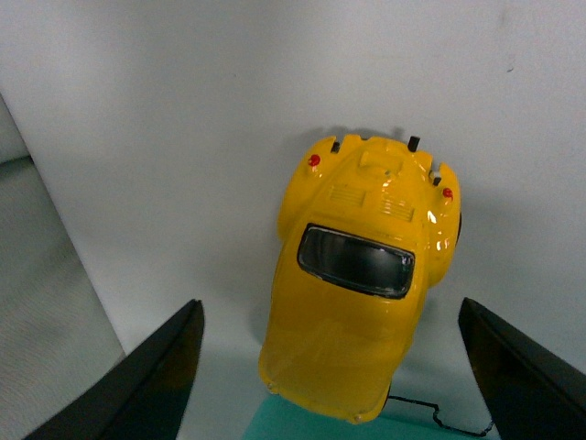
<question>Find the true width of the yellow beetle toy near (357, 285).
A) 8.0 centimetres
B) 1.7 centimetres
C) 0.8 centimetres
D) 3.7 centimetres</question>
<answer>D</answer>
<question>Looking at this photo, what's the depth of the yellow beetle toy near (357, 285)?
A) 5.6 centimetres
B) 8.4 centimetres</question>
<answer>B</answer>
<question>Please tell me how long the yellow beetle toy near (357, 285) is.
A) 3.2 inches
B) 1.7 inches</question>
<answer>A</answer>
